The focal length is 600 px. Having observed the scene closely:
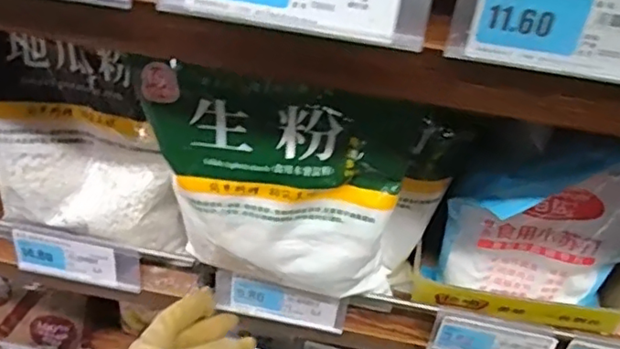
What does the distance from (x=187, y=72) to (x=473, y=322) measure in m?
0.266

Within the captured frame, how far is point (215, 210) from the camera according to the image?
1.189ft

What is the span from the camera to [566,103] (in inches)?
9.86

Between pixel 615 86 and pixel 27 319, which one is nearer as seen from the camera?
pixel 615 86

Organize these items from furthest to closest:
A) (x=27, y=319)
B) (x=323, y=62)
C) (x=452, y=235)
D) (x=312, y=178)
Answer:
(x=27, y=319)
(x=452, y=235)
(x=312, y=178)
(x=323, y=62)

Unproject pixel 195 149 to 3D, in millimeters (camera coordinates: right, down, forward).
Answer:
(-64, -14, 337)

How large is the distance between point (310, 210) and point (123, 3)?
0.534ft

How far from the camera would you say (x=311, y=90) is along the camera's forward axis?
0.315 metres

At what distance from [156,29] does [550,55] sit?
0.528 ft

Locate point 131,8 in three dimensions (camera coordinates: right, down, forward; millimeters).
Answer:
(-73, -68, 246)

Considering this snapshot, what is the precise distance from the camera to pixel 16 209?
0.439 m

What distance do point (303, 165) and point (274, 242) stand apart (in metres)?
0.065

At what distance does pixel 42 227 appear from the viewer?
0.445 meters

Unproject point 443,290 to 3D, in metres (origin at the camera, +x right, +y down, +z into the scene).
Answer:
(0.098, 0.085, 0.443)

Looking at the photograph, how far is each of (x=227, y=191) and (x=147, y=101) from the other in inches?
2.68

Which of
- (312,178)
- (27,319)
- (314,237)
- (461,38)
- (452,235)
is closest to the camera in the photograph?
(461,38)

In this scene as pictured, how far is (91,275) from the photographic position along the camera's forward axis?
0.465 meters

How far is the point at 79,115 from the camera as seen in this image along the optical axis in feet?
1.346

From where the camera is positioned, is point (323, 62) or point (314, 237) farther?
point (314, 237)

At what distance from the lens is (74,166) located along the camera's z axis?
16.78 inches

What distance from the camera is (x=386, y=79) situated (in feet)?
0.849

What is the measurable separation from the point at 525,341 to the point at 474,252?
0.074 m
